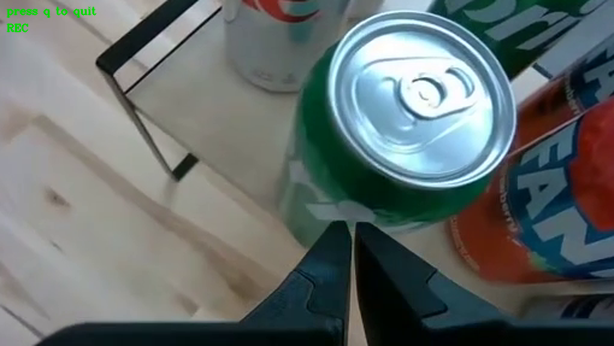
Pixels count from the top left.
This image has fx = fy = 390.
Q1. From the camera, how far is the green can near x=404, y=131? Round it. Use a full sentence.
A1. Looking through the camera, the green can near x=404, y=131 is about 10 cm away.

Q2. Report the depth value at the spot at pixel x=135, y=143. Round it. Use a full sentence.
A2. The estimated depth of the spot at pixel x=135, y=143 from the camera is 36 cm.

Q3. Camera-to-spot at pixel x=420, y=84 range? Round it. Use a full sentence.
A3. From the lens, the spot at pixel x=420, y=84 is about 11 cm away.

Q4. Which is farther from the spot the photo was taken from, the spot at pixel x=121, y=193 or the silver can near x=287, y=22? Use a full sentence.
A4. Between the spot at pixel x=121, y=193 and the silver can near x=287, y=22, the greater distance from the camera belongs to the spot at pixel x=121, y=193.

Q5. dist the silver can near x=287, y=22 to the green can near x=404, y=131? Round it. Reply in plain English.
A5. Straight-line distance, the silver can near x=287, y=22 to the green can near x=404, y=131: 9 cm.

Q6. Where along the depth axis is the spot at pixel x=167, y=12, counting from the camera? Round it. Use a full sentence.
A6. The estimated depth of the spot at pixel x=167, y=12 from the camera is 20 cm.

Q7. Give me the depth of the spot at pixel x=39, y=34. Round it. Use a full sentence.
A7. The camera's distance to the spot at pixel x=39, y=34 comes out to 38 cm.

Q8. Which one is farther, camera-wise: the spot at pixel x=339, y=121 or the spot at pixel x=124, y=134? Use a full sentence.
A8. Comparing the spot at pixel x=124, y=134 and the spot at pixel x=339, y=121, the more distant object is the spot at pixel x=124, y=134.

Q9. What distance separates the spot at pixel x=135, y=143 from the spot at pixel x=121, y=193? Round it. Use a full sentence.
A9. In the real scene, the spot at pixel x=135, y=143 and the spot at pixel x=121, y=193 are separated by 5 cm, point to point.

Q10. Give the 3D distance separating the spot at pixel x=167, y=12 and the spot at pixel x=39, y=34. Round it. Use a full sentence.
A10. The direct distance between the spot at pixel x=167, y=12 and the spot at pixel x=39, y=34 works out to 26 cm.

